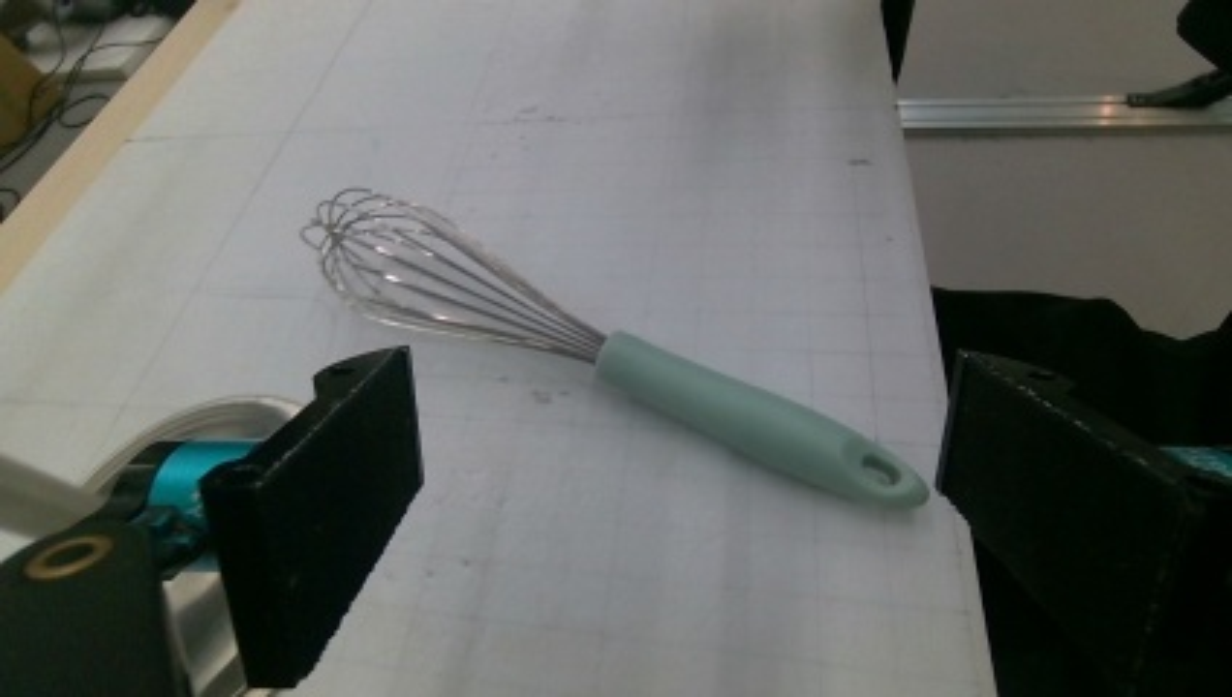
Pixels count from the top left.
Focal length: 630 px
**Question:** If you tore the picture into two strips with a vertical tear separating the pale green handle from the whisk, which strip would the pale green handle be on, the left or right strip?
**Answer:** right

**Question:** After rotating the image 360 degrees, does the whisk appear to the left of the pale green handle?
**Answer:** yes

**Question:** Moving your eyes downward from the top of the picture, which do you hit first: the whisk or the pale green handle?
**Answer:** the whisk

